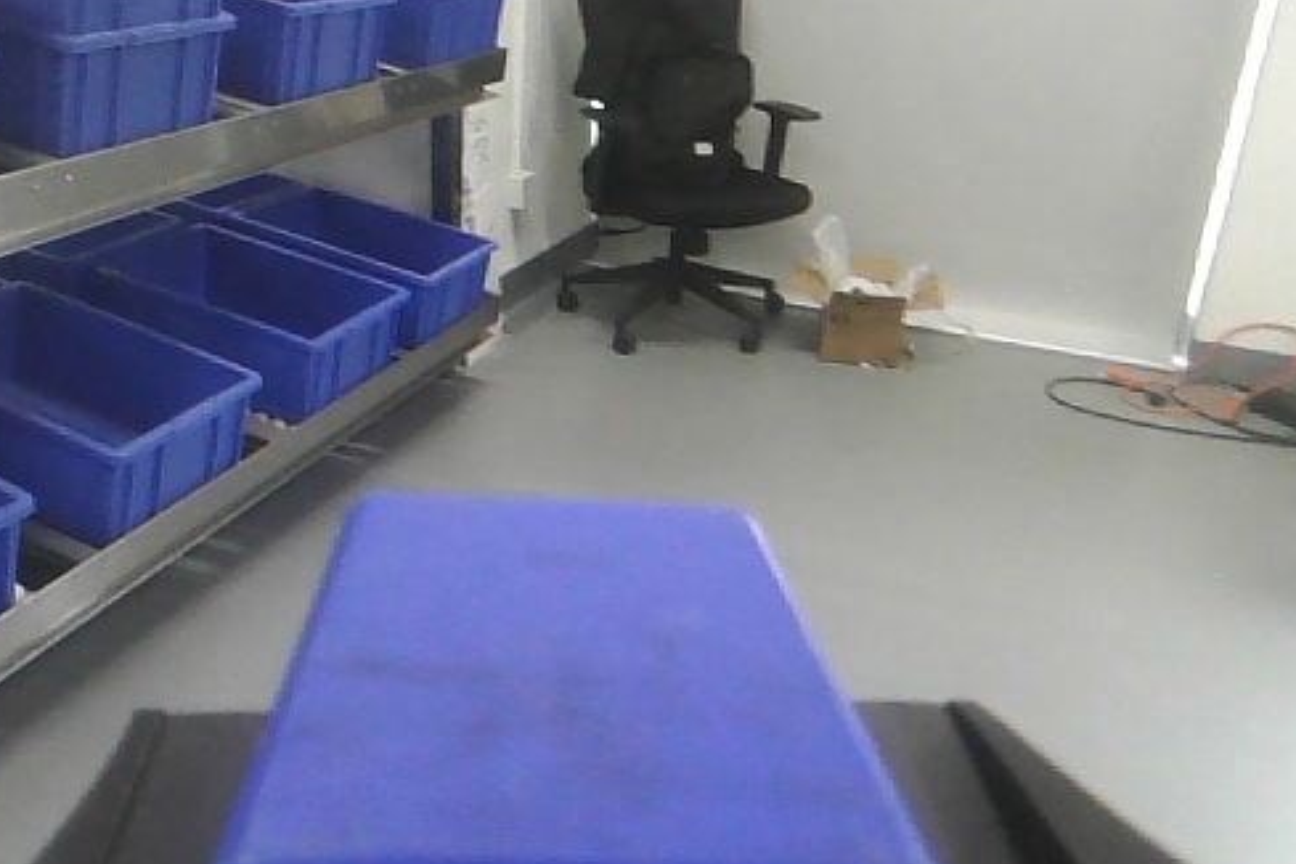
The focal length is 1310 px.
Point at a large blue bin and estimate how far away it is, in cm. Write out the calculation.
Pixel: (571, 854)
Edges: (239, 807), (902, 807)
Apparent span = 902 - 239 = 663 px
Real span ≈ 3.8 cm
Depth = focal length * real span / apparent span = 1310 * 3.8 / 663 = 7.5 cm
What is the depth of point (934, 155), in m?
3.333
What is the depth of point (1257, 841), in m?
1.679
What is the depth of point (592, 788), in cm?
7.8
